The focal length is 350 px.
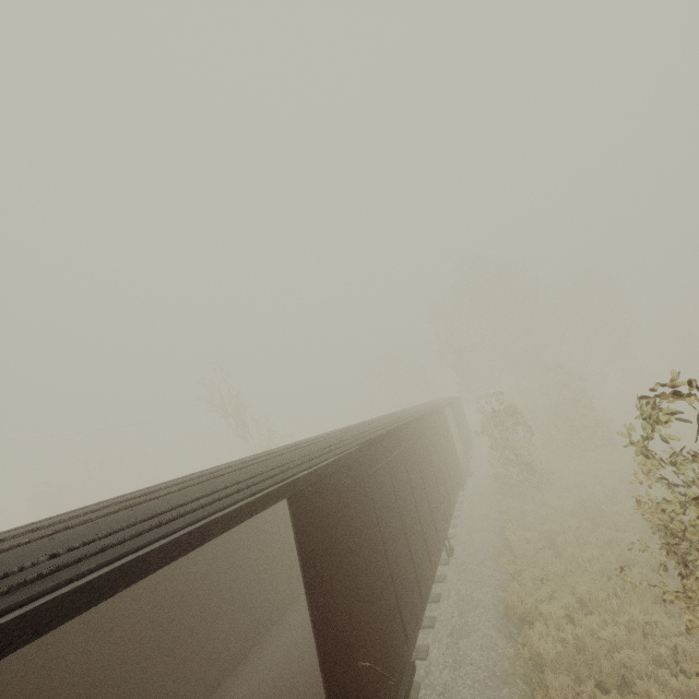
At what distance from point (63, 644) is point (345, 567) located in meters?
3.75

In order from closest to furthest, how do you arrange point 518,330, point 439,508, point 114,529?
point 114,529
point 439,508
point 518,330

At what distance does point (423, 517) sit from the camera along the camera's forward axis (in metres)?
9.02

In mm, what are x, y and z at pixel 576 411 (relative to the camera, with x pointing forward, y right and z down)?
(22234, 14418, 3926)

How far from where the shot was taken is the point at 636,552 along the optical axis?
9797 millimetres

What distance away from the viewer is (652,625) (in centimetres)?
742

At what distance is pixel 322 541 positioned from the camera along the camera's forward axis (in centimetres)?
453

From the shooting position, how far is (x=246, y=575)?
751 centimetres

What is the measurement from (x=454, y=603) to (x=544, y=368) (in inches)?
1126

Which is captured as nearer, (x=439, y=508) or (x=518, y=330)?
(x=439, y=508)

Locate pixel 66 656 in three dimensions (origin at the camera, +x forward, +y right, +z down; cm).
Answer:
(452, -367, 398)

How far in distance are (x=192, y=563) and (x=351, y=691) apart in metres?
3.72

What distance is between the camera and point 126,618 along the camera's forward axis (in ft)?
17.3

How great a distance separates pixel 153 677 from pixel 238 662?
6.24 ft

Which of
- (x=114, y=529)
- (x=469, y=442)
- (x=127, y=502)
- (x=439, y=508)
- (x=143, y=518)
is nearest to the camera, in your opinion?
(x=114, y=529)

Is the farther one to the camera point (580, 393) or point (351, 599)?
point (580, 393)

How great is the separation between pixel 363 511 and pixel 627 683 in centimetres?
620

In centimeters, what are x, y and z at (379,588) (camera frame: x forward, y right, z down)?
(560, 48, 382)

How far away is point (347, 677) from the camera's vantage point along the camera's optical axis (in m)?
4.18

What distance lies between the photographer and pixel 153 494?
3.92m

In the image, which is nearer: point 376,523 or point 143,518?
point 143,518

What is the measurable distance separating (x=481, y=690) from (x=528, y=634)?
2.01 metres
